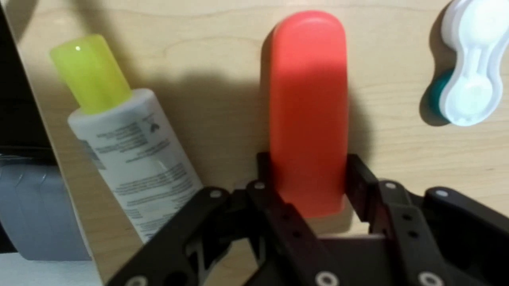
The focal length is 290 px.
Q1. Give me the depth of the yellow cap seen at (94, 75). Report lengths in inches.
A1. 4.8 inches

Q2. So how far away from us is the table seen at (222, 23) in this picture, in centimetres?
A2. 13.9 centimetres

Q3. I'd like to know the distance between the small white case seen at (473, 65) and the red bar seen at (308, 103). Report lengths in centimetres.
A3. 8.1 centimetres

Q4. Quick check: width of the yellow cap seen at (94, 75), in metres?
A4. 0.022 metres

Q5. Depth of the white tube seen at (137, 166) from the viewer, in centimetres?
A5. 13.9 centimetres

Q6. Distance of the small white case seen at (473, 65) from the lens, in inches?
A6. 5.5 inches

